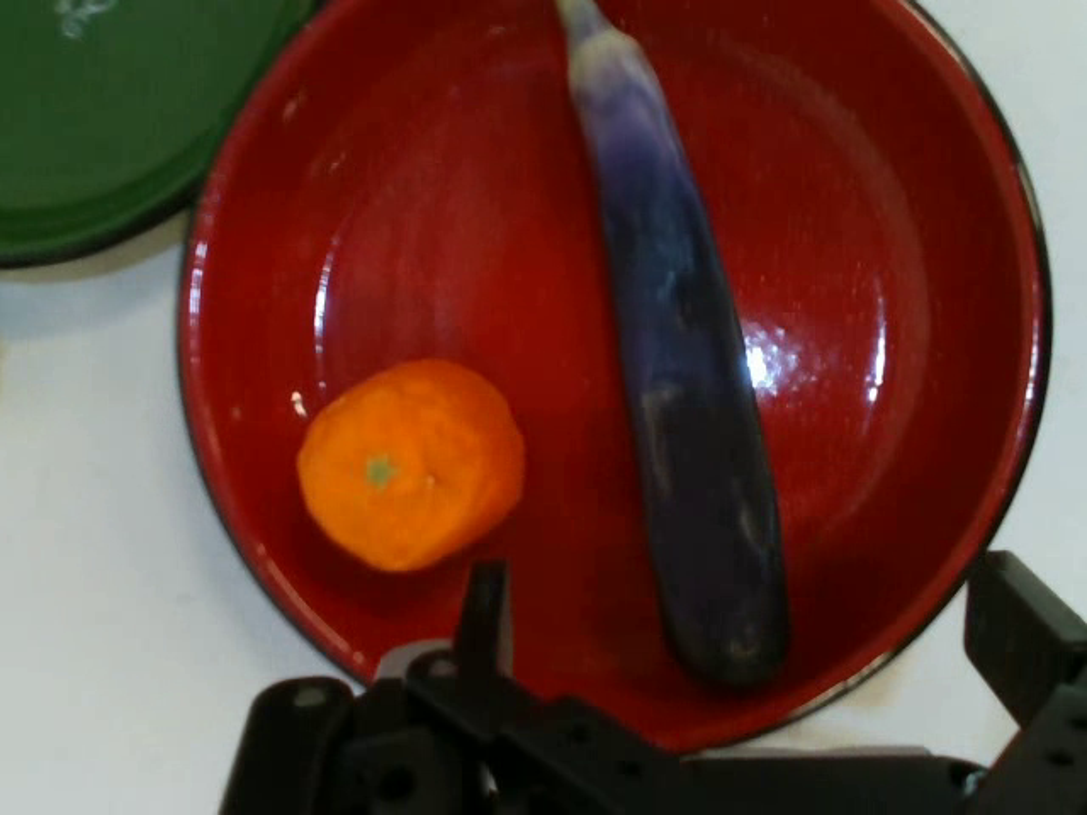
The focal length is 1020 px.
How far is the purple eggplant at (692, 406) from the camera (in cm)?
28.8
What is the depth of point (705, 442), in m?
0.28
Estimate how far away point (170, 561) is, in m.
0.34
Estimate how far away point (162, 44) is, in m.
0.34
